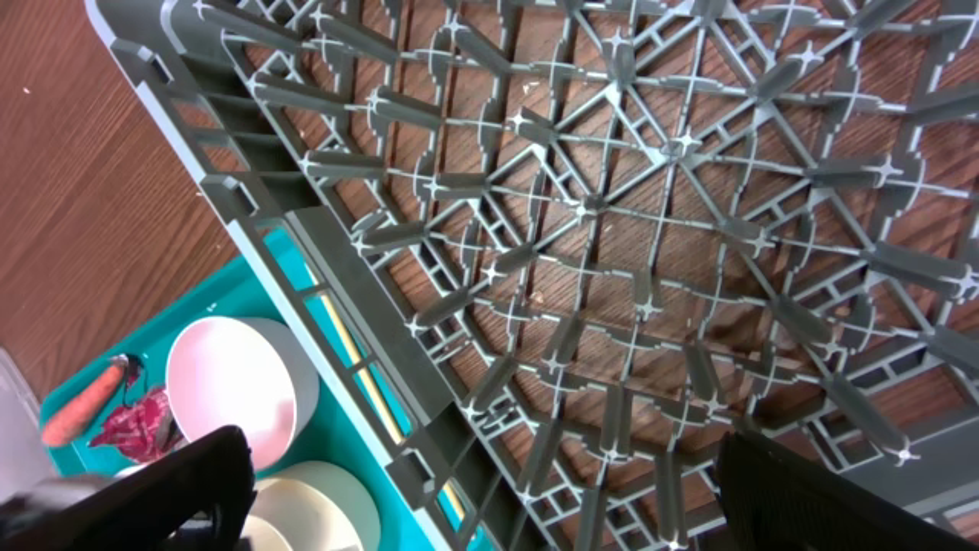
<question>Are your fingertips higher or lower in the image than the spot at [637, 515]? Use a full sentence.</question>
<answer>In the image, the fingertips appear higher than the spot at [637, 515].</answer>
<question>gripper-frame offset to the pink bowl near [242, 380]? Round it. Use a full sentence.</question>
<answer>The gripper should go 20 cm to the left, 17 cm down and 25 cm forward.</answer>
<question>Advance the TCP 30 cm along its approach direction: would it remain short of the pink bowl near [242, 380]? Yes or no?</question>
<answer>No</answer>
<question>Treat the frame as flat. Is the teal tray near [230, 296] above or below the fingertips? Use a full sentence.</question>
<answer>The teal tray near [230, 296] appears above the fingertips in the frame.</answer>
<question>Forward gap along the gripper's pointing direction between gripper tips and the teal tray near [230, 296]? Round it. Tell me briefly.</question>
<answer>29 cm ahead.</answer>
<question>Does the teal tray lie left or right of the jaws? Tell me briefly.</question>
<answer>I'm going with left.</answer>
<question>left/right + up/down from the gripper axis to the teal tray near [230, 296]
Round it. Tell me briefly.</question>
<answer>It's 21 cm to the left and 12 cm down.</answer>
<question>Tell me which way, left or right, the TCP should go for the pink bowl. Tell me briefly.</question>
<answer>left</answer>
